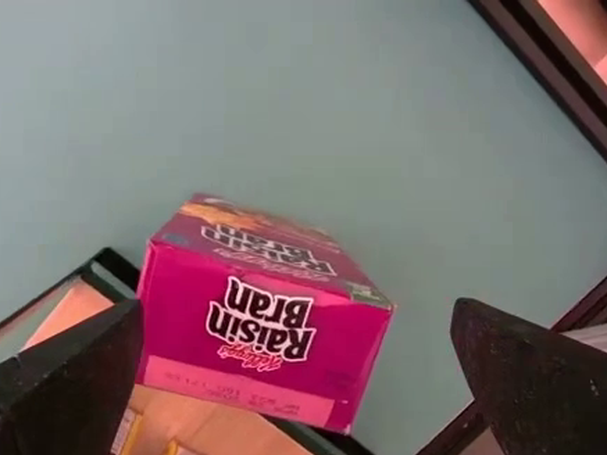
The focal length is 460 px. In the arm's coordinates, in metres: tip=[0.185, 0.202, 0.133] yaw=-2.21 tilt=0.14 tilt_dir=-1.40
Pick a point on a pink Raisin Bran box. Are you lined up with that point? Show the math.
Pink Raisin Bran box: pixel (265, 330)
Where the gripper would land: (298, 300)
Error right in the image ≈ -0.010 m
Error up in the image ≈ -0.009 m
Image right, in the arm's axes = (cos(yaw), sin(yaw)) = (cos(-2.21), sin(-2.21)) = (-0.597, -0.803)
Image up, in the arm's axes = (-sin(yaw), cos(yaw)) = (0.803, -0.597)
Move = error right × image right + error up × image up = -0.010 × (-0.597, -0.803) + (-0.009) × (0.803, -0.597) = (-0.001, 0.013) m
Goal = tip + move = (0.185, 0.202) + (-0.001, 0.013) = (0.184, 0.215) m
Length of the move = √((-0.001)² + 0.013²) = 0.013 m
Lined up (within 0.02 m)? 0.013 < 0.02, so yes
